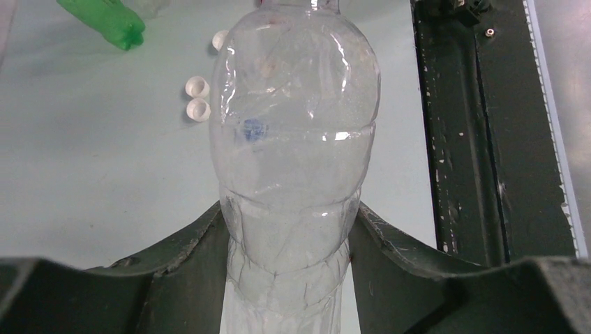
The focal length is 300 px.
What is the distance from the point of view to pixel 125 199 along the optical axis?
0.422m

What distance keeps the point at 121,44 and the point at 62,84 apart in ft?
0.440

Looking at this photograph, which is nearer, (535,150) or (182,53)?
(535,150)

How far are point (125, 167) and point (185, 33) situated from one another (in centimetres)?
22.3

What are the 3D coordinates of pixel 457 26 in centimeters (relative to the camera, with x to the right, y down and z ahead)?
(19.9, -17.3, 36.5)

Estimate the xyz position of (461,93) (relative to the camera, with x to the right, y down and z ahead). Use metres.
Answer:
(0.194, -0.086, 0.347)

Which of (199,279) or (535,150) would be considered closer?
(199,279)

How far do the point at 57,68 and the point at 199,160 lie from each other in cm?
33.8

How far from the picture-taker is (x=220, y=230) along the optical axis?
4.40 inches

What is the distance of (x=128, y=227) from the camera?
410 mm

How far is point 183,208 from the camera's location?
0.397 metres

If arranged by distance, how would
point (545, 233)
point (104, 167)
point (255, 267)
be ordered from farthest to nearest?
1. point (104, 167)
2. point (545, 233)
3. point (255, 267)

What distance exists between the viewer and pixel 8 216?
46.6 centimetres

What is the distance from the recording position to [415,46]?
1.238 ft

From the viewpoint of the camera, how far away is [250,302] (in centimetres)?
11.0

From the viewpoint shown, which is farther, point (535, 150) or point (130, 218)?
point (130, 218)

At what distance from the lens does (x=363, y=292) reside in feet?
0.364

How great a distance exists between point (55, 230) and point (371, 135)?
47.0 centimetres

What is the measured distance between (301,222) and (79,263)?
45.8 centimetres

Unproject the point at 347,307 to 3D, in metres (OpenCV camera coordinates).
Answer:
(0.057, 0.154, 0.326)

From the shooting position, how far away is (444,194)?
1.076 ft

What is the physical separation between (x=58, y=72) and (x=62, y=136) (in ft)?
0.401

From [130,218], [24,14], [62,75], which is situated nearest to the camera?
[130,218]
